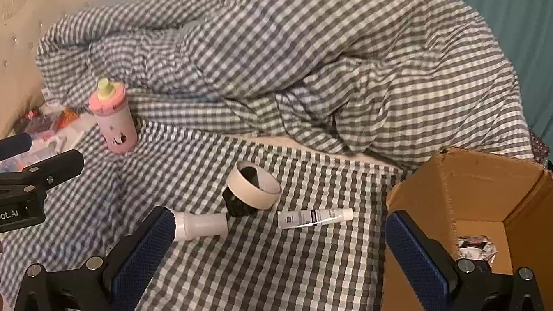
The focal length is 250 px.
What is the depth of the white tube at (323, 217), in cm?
38.5
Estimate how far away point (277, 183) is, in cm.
40.2
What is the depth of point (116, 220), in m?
0.338
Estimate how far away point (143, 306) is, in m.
0.241
